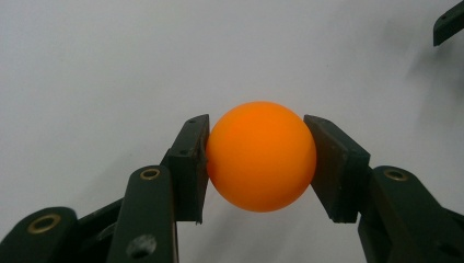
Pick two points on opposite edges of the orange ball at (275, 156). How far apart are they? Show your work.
Physical span ≈ 4.0 cm
Endpoints: (207, 156), (315, 156)
Span in the image = 315 - 207 = 108 px
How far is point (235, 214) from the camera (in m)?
0.145
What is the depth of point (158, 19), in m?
0.216
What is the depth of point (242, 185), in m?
0.081
